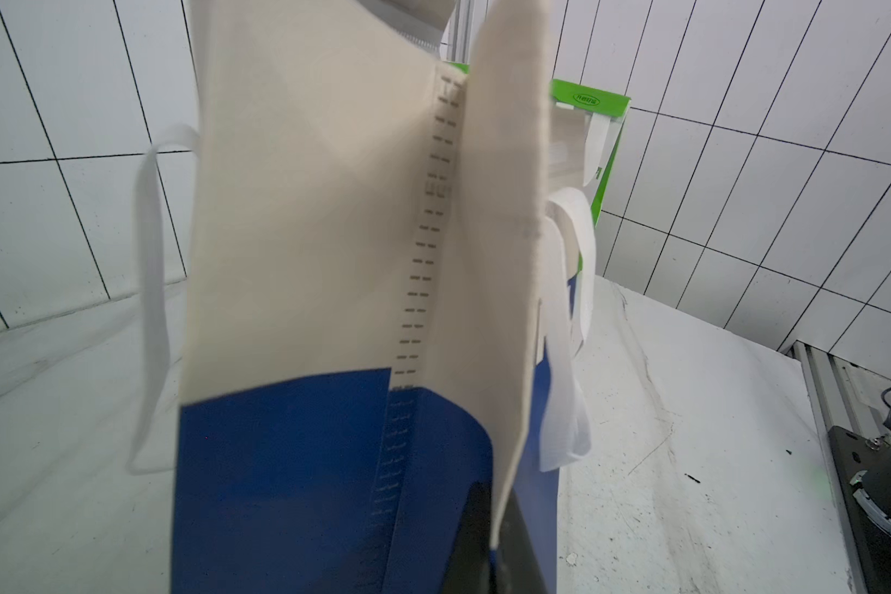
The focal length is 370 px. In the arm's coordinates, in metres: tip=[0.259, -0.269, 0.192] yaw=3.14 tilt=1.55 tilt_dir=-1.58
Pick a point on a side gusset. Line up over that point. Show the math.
Side gusset: at (419, 244)
Spot straight below the gripper: (480, 497)
Gap right in the image: about -0.024 m
Gap up in the image: about 0.027 m
Image right, in the arm's axes = (cos(yaw), sin(yaw)) = (cos(3.14), sin(3.14)) = (-1.000, 0.002)
Image up, in the arm's axes = (-sin(yaw), cos(yaw)) = (-0.002, -1.000)
Move = gap right * image right + gap up * image up = -0.024 * (-1.000, 0.002) + 0.027 * (-0.002, -1.000) = (0.024, -0.027) m
New position = tip + move = (0.259, -0.269) + (0.024, -0.027) = (0.283, -0.296) m
Length of the move = sqrt(0.024^2 + (-0.027)^2) = 0.036 m
Lined up before moving (within 0.02 m)? 0.036 >= 0.02, so no
